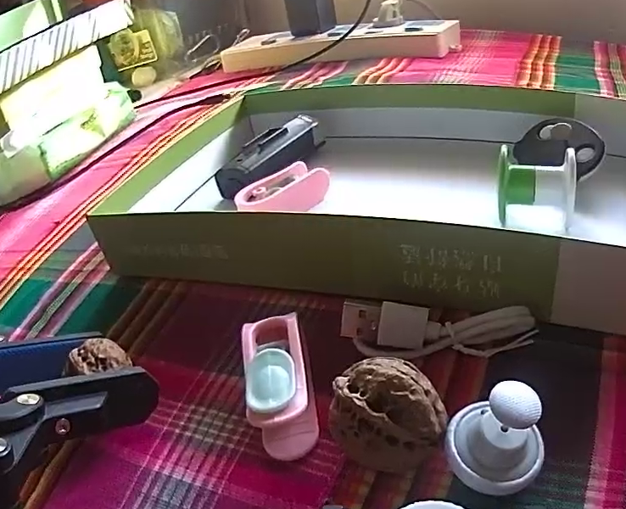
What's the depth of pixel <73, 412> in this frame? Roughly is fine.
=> Somewhere near 0.14 m.
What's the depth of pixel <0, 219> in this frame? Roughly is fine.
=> Somewhere near 0.40 m.
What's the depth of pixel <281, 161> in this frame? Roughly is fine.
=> Somewhere near 0.28 m.
